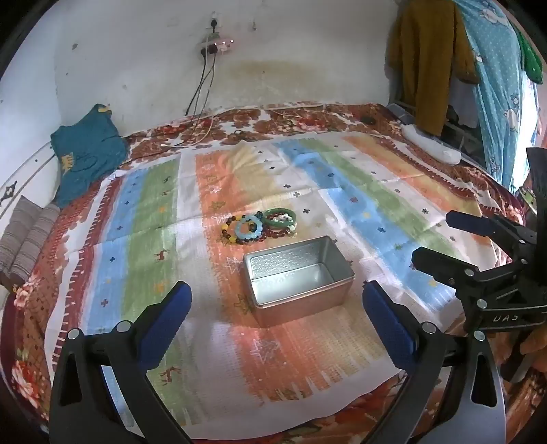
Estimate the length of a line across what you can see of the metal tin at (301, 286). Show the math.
True span ≈ 10.9 cm
Edges: (291, 244), (308, 315)
Apparent span = √((308 - 291)² + (315 - 244)²) = 73 px
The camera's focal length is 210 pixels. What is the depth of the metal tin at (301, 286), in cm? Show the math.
Distance = focal length · true span / apparent span = 210 · 10.9 / 73 = 31.4 cm
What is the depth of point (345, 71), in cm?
98.8
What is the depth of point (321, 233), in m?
0.419
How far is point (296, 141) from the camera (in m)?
0.814
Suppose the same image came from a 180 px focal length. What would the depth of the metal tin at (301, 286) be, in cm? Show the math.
Distance = focal length · true span / apparent span = 180 · 10.9 / 73 = 26.9 cm
